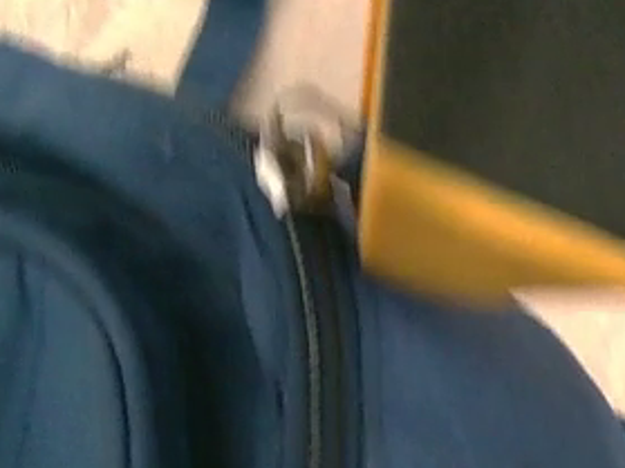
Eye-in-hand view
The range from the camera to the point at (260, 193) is 4.6 inches.
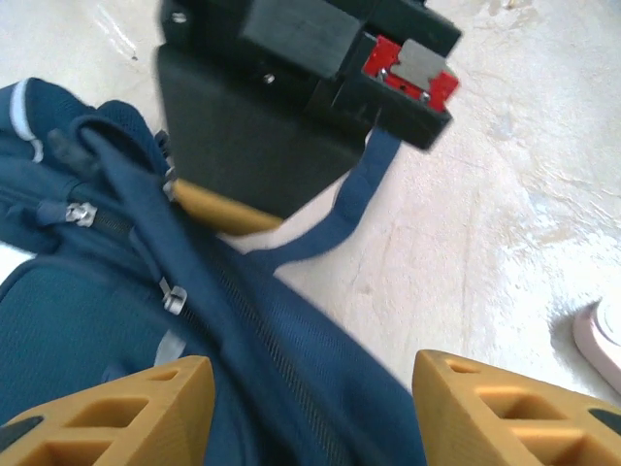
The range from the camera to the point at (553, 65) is 10.4 inches.
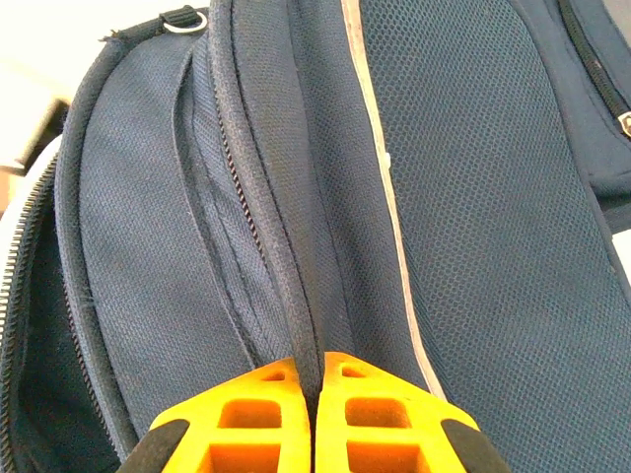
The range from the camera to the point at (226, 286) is 4.5 inches.
